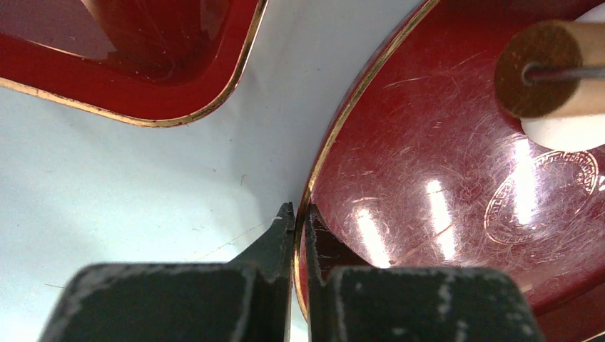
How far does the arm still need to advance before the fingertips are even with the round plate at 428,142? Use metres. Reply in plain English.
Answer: 0.024 m more.
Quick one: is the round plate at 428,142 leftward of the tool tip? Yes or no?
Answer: no
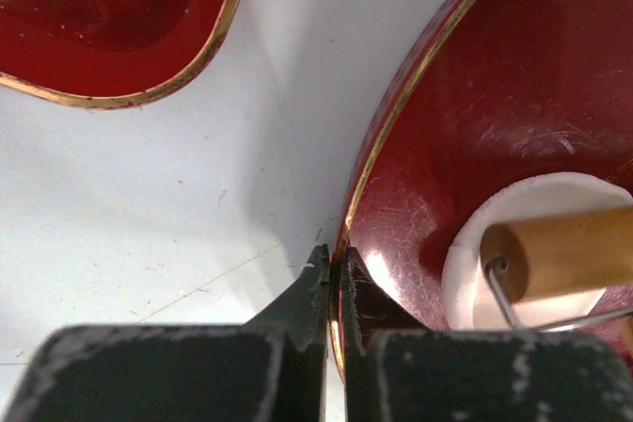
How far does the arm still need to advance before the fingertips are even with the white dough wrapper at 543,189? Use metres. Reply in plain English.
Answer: 0.020 m more.
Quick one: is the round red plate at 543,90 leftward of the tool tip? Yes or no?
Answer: no
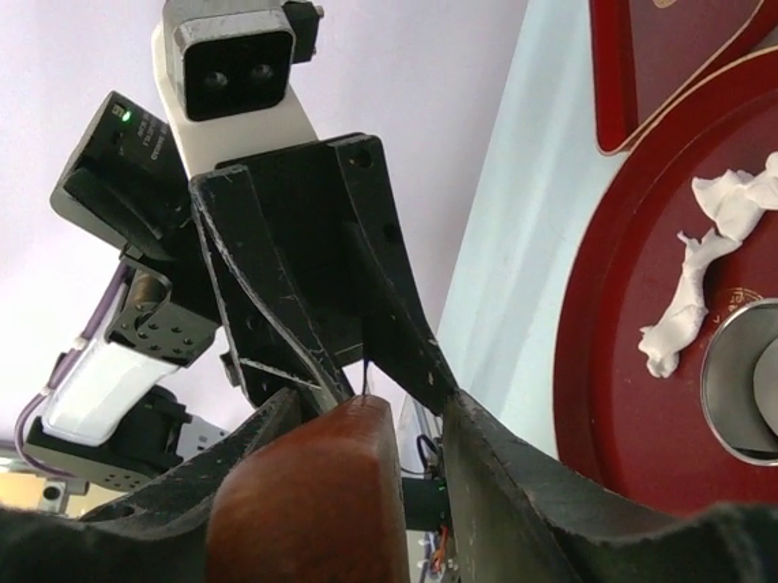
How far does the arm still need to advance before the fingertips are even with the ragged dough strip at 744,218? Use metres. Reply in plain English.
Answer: 0.155 m more.
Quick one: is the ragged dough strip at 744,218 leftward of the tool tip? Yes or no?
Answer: no
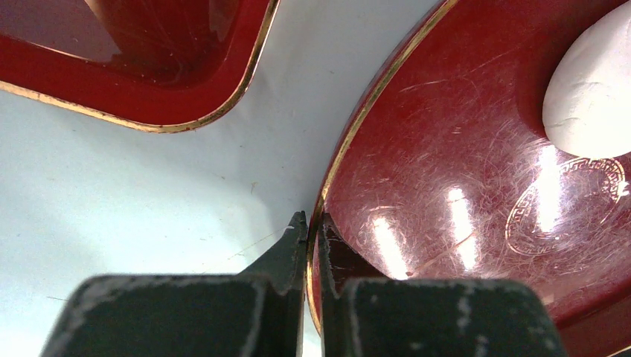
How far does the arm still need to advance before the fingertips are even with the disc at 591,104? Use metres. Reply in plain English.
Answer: 0.024 m more.
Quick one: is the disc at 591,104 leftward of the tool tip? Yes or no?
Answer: no
